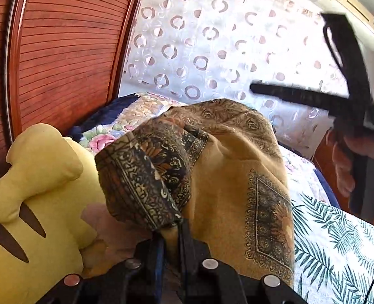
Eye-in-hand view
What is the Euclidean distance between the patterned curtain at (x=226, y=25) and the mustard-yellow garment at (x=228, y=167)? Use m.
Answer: 1.816 metres
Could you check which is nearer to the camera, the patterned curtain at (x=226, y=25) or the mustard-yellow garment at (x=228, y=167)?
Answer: the mustard-yellow garment
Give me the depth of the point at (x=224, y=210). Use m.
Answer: 0.133 metres
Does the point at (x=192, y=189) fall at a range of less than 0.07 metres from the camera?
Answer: no
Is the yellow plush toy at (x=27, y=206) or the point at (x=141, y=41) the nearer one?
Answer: the yellow plush toy at (x=27, y=206)
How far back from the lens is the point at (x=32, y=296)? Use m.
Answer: 0.147 metres
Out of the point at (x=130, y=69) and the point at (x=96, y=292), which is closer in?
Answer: the point at (x=96, y=292)
